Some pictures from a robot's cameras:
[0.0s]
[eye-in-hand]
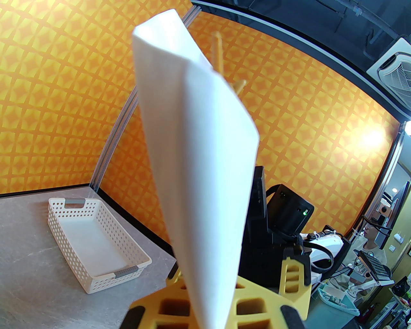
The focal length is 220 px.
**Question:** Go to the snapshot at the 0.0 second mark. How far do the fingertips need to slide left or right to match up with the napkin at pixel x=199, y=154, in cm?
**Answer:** Right by 0.3 cm.

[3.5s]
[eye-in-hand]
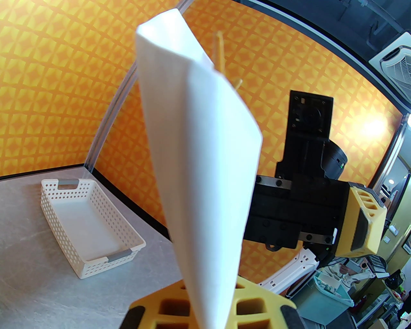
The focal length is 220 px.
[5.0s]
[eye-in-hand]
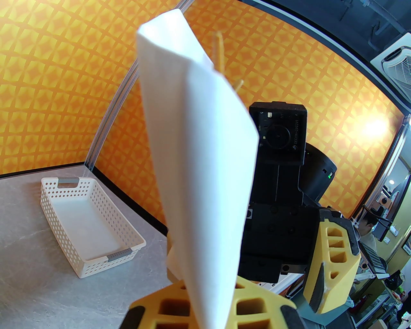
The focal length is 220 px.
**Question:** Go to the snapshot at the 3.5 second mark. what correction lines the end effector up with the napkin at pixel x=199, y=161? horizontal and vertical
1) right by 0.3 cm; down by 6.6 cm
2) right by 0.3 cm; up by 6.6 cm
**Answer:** 2

